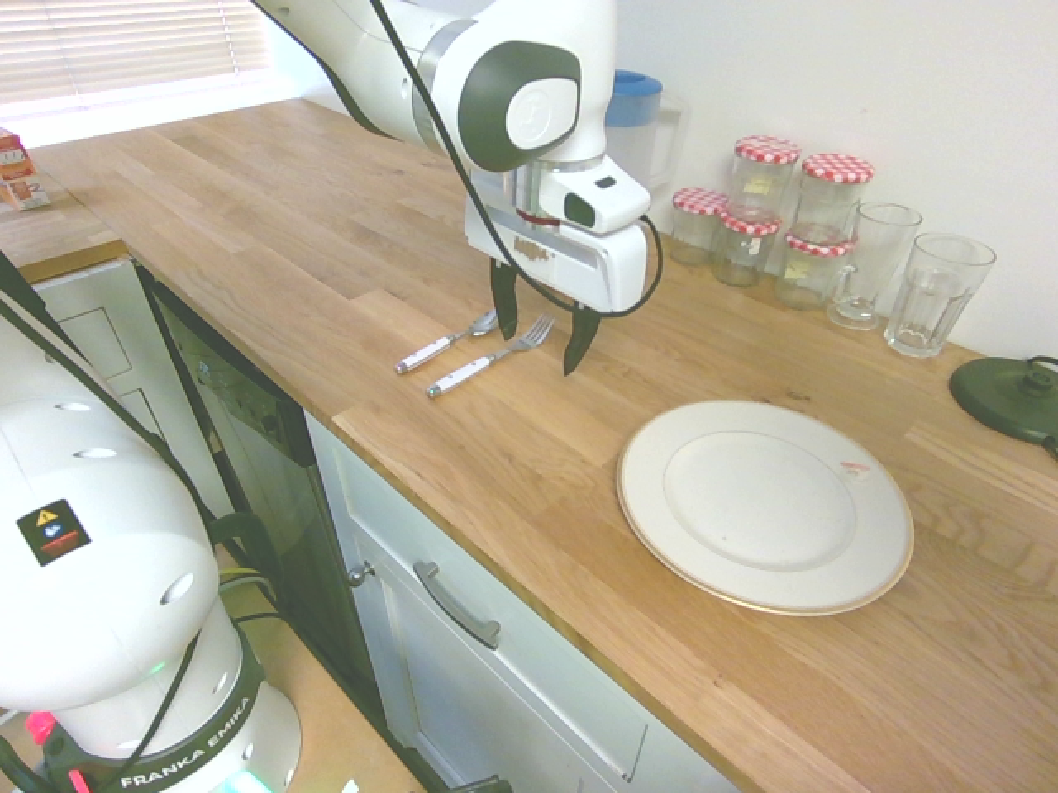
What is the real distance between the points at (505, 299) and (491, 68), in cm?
28.4
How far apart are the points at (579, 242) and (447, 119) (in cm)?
16.9
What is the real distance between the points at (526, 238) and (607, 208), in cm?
11.0
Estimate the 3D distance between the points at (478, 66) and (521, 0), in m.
0.068
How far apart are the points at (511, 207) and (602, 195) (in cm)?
10.8
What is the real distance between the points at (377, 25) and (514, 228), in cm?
20.5
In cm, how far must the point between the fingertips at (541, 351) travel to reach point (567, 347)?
5.4
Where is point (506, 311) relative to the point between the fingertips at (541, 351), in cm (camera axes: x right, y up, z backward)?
-3.6, 4.1, 0.7
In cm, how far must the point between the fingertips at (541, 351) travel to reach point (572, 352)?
5.8
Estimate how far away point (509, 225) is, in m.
0.610
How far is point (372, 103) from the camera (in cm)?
47.5
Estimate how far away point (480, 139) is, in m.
0.430
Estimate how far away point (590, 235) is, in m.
0.534
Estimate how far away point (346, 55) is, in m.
0.454
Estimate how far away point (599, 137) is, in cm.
52.5
